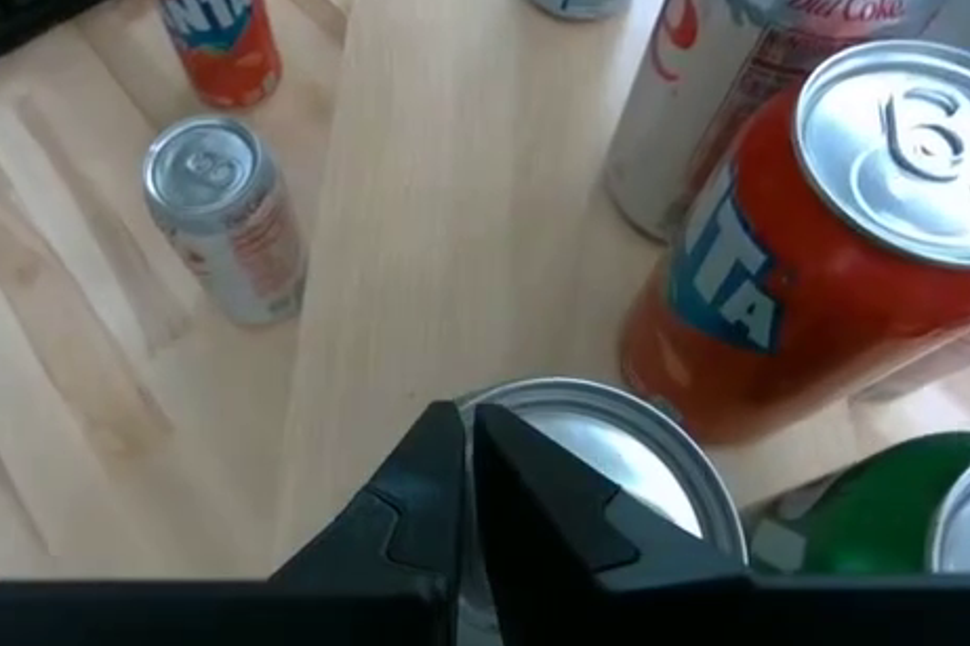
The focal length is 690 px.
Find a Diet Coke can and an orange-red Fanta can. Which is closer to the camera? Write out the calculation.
Diet Coke can: at (756, 34), depth ~ 17.0 cm
Orange-red Fanta can: at (840, 224), depth ~ 13.0 cm
Depths: 13.0 < 17.0
Closer: orange-red Fanta can
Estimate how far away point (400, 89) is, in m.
0.297
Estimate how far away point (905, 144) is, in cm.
13.3
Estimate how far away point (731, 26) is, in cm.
17.4
